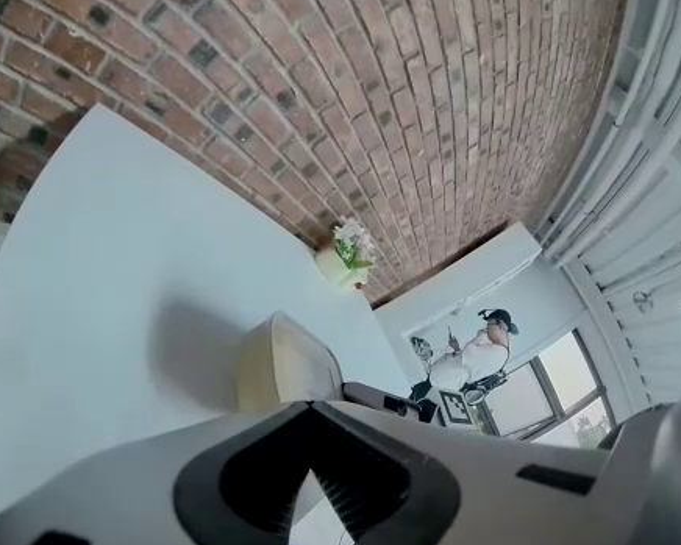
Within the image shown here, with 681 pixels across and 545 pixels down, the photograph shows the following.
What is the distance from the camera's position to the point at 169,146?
1.148ft

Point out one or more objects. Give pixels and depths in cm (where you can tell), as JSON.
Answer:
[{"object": "person", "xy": [483, 350], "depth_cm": 149.5}, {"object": "container", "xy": [280, 364]}]

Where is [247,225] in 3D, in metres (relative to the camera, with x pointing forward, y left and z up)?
(0.463, 0.192, 0.100)

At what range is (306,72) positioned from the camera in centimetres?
36.6

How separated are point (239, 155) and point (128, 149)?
231 mm

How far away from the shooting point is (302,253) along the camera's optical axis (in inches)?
26.62

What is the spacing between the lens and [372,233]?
3.051 feet

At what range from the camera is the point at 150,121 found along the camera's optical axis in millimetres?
297

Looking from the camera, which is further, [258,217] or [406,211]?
[406,211]

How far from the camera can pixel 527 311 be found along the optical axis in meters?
2.134

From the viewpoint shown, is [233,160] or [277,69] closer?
[277,69]

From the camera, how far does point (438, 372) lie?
5.135 feet

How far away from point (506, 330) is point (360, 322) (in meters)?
1.321

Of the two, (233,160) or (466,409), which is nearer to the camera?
(466,409)

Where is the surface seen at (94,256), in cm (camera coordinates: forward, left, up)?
(14.5, 21.6, 1.8)

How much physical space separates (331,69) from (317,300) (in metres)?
0.511

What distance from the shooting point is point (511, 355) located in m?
2.092

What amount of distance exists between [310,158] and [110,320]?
518 mm
